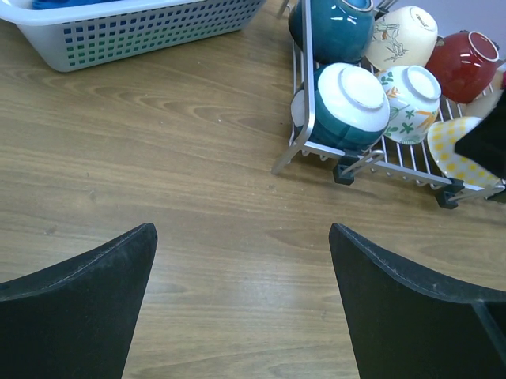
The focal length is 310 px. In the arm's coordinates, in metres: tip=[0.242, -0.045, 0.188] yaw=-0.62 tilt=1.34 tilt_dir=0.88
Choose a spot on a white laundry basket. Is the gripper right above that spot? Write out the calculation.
White laundry basket: at (76, 37)
Where the gripper would land: (191, 288)
Error right in the image ≈ -0.140 m
Error up in the image ≈ 0.215 m
Image right, in the arm's axes = (cos(yaw), sin(yaw)) = (cos(-0.62), sin(-0.62)) = (0.814, -0.581)
Image up, in the arm's axes = (-sin(yaw), cos(yaw)) = (0.581, 0.814)
Move = error right * image right + error up * image up = -0.140 * (0.814, -0.581) + 0.215 * (0.581, 0.814) = (0.011, 0.256) m
Target = tip + move = (0.242, -0.045) + (0.011, 0.256) = (0.253, 0.211) m
Length of the move = sqrt(0.011^2 + 0.256^2) = 0.256 m
Lined up (within 0.02 m)? 0.256 >= 0.02, so no
